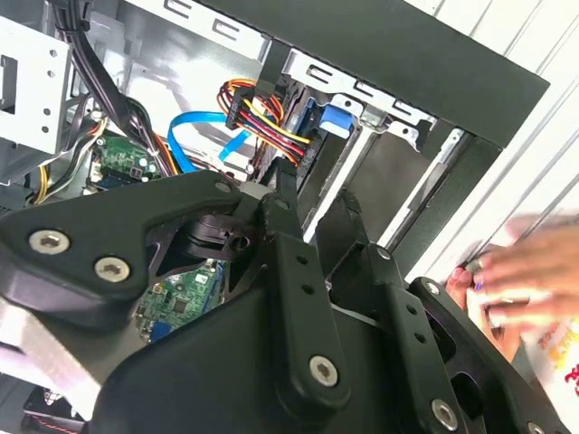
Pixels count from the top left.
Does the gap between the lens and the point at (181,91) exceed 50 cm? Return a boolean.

False

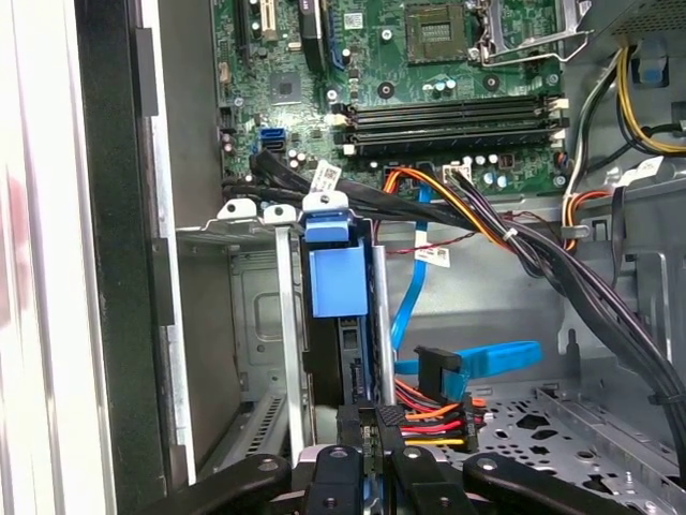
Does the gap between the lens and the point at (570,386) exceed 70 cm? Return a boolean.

False

